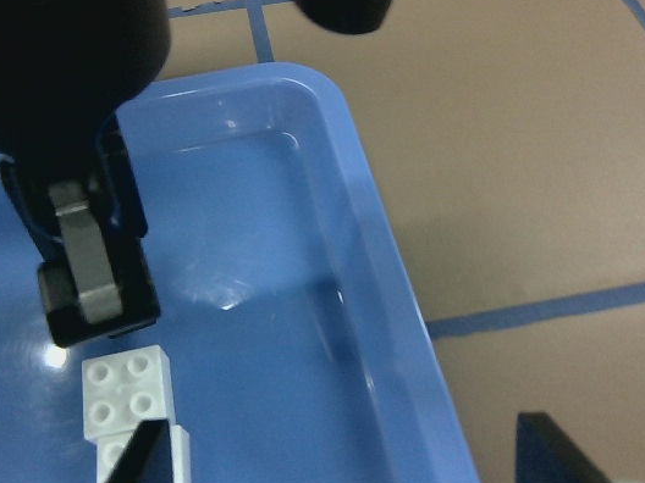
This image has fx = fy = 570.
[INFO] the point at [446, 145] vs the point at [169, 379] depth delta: 6.1 cm
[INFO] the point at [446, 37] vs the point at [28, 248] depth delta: 6.2 cm
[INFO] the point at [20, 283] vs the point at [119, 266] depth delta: 10.9 cm
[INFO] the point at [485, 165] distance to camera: 31.3 cm
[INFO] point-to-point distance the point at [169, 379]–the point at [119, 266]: 10.0 cm
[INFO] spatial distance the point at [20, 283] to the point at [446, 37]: 28.3 cm
